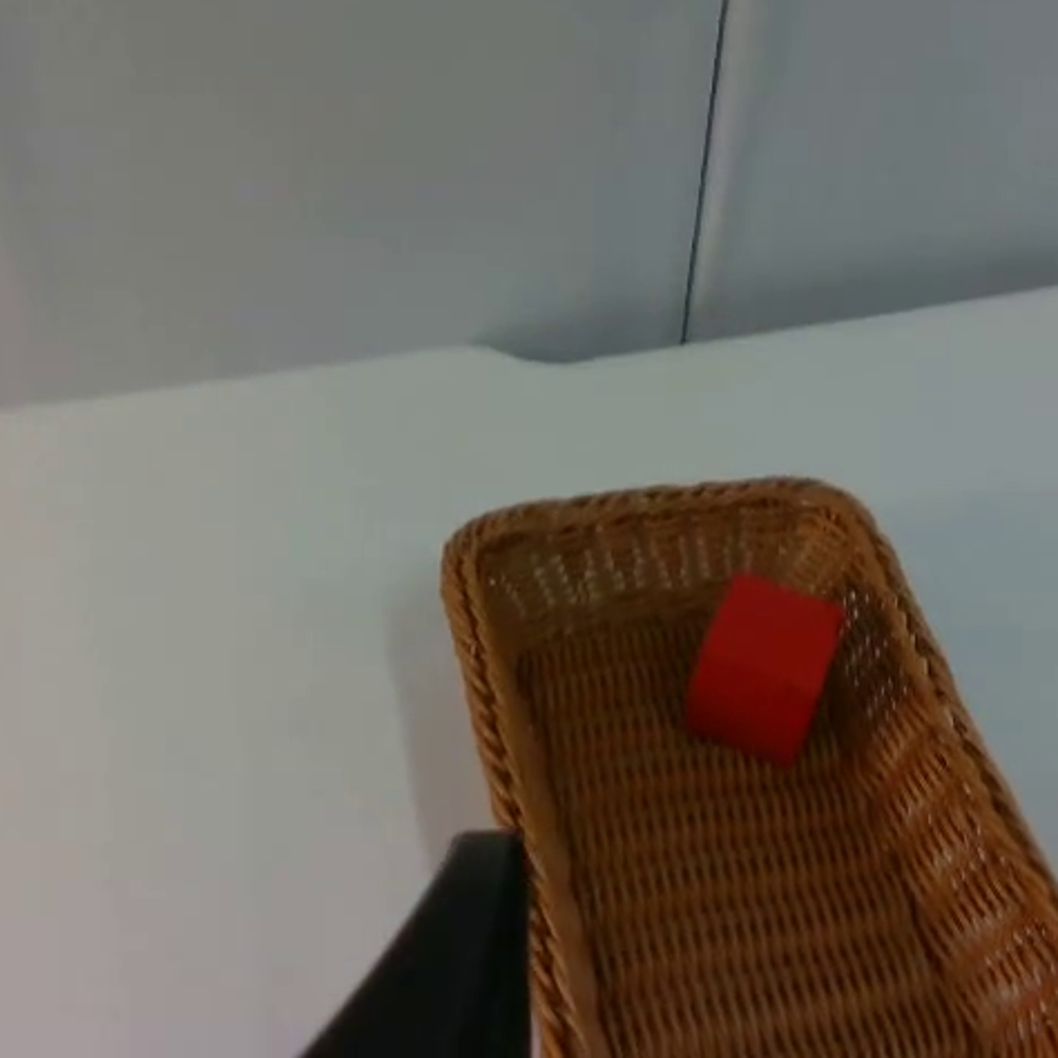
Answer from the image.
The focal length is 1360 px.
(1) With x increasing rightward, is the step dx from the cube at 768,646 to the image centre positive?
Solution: no
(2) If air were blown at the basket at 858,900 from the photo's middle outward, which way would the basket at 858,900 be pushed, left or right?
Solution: right
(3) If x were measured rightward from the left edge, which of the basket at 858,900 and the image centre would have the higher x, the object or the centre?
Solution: the object
